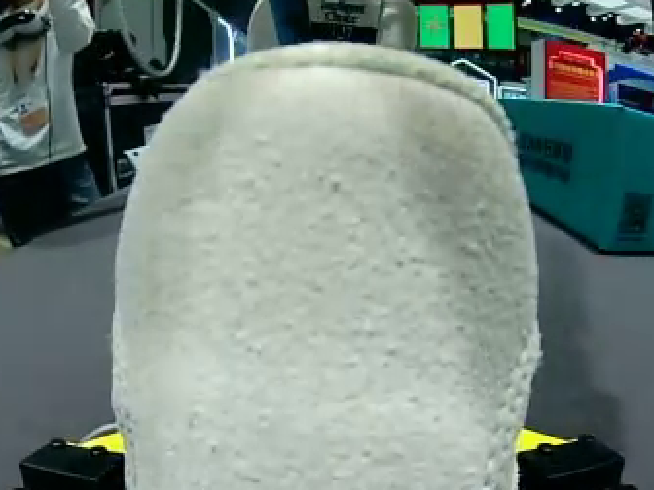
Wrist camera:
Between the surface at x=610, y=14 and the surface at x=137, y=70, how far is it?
843.8 centimetres.

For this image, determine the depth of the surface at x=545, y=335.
20.9 centimetres.

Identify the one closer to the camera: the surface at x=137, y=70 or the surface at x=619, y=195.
The surface at x=619, y=195.

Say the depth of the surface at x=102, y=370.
18.1 centimetres.

